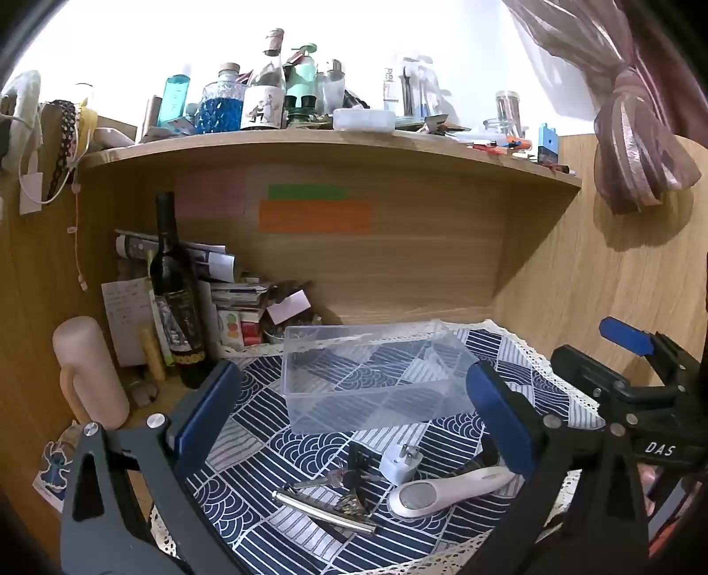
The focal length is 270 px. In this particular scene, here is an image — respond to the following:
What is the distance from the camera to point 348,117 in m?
0.23

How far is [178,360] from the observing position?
33.1 centimetres

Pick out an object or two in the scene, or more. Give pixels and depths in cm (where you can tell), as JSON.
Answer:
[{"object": "pale cup", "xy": [89, 372]}, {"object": "silver metal tube", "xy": [323, 511], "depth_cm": 19.4}, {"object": "clear plastic box", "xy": [372, 376]}, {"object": "wooden shelf", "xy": [310, 146], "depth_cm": 27.8}, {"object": "white handheld magnifier", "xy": [447, 489], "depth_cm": 19.3}, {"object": "dark wine bottle", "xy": [177, 301], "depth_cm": 30.6}]

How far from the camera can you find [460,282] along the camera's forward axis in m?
0.58

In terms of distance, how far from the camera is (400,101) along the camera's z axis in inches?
15.80

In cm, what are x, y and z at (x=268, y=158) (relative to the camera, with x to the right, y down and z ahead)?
(-12.6, -19.1, 35.8)

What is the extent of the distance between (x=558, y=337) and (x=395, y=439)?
0.35 metres

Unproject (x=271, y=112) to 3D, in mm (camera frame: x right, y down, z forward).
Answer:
(-97, -205, 262)

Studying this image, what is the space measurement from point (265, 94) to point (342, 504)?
0.45 m

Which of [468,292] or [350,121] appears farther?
[468,292]

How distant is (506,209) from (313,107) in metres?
0.47

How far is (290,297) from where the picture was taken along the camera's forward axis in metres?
0.46

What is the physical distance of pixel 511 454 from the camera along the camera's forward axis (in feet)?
0.21

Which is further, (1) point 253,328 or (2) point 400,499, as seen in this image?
(1) point 253,328

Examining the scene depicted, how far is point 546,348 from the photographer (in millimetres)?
417

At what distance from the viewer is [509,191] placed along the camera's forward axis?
0.52m

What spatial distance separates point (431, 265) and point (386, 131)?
355 mm

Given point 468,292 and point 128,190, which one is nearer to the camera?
point 128,190
